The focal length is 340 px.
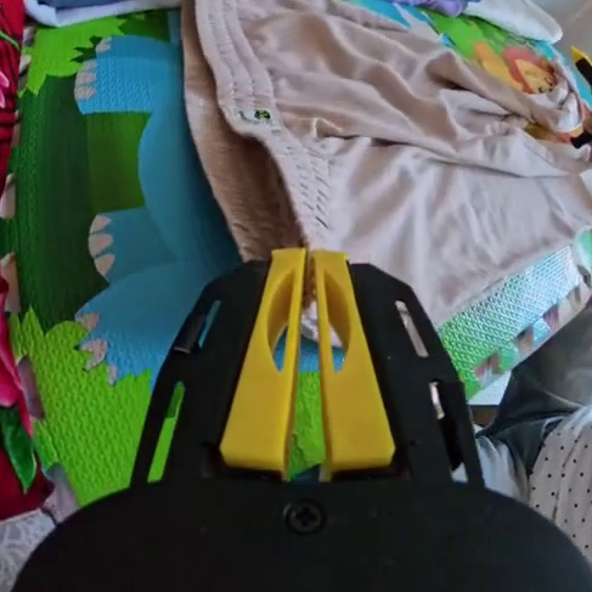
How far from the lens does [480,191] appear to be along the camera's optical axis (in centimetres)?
40.1

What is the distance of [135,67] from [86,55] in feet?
0.22

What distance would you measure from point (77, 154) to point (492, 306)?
0.48m

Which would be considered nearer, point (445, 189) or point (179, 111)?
point (179, 111)

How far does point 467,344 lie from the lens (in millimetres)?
356

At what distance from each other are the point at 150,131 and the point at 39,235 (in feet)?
0.47

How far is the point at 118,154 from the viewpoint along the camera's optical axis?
27.7cm

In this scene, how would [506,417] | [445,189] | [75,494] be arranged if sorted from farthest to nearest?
[506,417]
[445,189]
[75,494]

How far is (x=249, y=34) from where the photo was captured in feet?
1.14

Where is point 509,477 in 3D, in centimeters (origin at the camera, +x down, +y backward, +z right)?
(34.3, -51.1, 37.8)

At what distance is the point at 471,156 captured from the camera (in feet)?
1.27

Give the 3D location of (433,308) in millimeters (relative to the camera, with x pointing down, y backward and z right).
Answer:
(15, -347, 144)

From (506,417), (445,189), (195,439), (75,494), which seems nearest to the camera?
(195,439)

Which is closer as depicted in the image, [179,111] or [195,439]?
[195,439]

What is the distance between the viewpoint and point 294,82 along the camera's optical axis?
1.130 feet

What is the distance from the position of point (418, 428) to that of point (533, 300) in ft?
1.49

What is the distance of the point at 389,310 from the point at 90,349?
0.758 feet

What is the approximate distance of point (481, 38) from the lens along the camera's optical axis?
0.59 meters

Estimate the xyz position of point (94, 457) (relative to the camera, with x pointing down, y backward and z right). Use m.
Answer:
(0.123, -0.218, -0.148)

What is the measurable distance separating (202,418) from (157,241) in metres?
0.23

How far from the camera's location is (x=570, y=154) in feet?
1.69

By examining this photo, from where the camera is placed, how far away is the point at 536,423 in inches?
23.73
